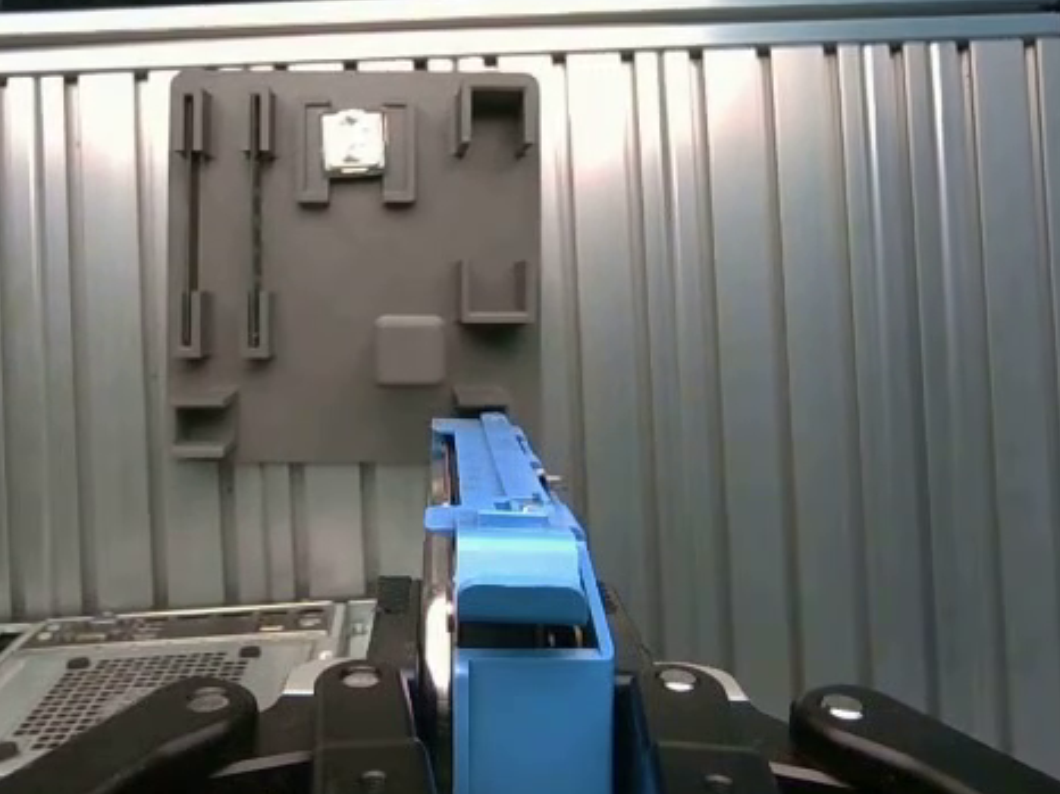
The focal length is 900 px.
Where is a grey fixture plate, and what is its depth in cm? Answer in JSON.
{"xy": [358, 262], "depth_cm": 49.9}
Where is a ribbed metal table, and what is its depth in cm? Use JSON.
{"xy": [833, 351], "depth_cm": 51.2}
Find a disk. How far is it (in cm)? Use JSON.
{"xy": [508, 590], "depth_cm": 10.9}
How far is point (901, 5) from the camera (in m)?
0.519
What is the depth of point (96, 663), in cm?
42.6
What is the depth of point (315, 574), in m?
0.502
